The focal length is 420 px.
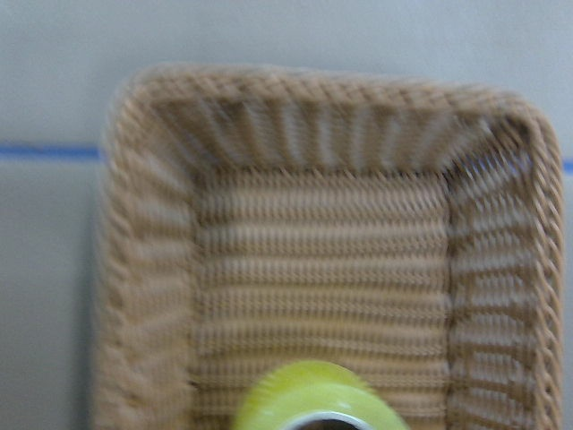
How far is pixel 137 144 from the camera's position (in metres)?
0.221

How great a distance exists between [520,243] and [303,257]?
0.129 meters

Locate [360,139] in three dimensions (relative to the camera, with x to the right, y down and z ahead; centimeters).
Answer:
(4.4, -4.7, 25.1)

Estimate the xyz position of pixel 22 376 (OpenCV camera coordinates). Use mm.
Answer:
(-164, 99, 257)

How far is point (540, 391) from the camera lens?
221mm

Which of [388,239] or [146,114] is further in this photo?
[388,239]

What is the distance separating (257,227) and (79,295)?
120mm

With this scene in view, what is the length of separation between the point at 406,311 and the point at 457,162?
103mm

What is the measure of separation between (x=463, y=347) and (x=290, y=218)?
139mm

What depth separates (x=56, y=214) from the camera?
0.877 ft

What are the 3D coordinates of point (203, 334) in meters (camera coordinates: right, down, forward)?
(-0.053, 0.074, 0.264)

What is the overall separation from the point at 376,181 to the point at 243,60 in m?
0.123

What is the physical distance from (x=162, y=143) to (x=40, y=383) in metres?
0.169

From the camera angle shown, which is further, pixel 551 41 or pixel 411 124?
pixel 551 41

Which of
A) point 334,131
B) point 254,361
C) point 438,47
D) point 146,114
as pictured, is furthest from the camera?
point 438,47

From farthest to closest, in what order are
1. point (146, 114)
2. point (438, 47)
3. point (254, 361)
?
1. point (438, 47)
2. point (254, 361)
3. point (146, 114)

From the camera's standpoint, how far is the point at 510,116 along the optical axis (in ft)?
0.744

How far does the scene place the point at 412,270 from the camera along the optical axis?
27.8 cm

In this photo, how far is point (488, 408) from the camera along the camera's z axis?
0.821 ft

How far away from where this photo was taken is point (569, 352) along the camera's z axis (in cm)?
29.0

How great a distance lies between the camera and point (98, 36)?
281 millimetres

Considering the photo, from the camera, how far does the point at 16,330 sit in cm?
25.9

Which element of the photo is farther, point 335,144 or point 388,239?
point 388,239
